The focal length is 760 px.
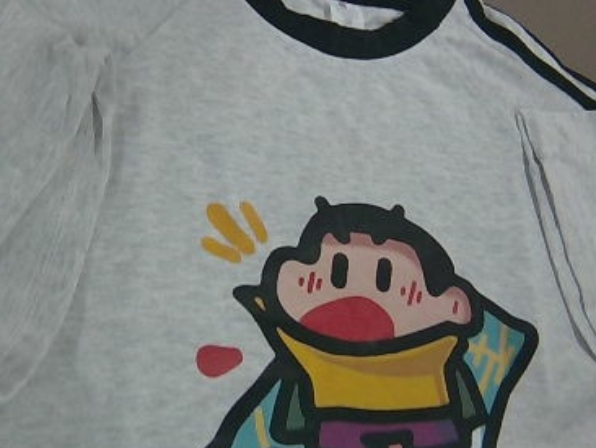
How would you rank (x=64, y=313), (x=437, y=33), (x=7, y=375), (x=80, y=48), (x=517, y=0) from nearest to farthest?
(x=7, y=375) < (x=64, y=313) < (x=80, y=48) < (x=437, y=33) < (x=517, y=0)

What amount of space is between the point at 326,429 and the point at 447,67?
243mm

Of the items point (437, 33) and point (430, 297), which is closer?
point (430, 297)

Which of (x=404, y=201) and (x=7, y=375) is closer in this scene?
(x=7, y=375)

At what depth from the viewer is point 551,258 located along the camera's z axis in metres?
0.480

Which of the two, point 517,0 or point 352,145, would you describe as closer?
point 352,145

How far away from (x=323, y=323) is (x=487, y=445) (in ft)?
0.378

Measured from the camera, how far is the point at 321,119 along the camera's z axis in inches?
16.78

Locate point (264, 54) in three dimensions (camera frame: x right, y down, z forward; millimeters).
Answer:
(-19, -94, 418)

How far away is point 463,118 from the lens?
0.481m

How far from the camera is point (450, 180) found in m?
0.461

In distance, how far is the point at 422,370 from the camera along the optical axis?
1.342ft

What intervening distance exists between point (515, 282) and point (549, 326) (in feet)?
0.110

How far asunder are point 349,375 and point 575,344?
6.43 inches

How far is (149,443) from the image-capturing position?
32.6 cm

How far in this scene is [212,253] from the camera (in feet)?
1.206

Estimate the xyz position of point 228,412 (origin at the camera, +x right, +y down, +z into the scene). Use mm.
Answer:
(-32, 87, 348)

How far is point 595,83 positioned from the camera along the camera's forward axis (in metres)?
0.560

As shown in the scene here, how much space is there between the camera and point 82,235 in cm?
33.6

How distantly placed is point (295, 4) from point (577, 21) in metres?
0.247

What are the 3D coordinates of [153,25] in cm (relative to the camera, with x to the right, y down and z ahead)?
(-7.5, -10.4, 39.0)

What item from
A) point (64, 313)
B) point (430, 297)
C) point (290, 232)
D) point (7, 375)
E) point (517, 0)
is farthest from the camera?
point (517, 0)

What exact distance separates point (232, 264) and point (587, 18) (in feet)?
1.215
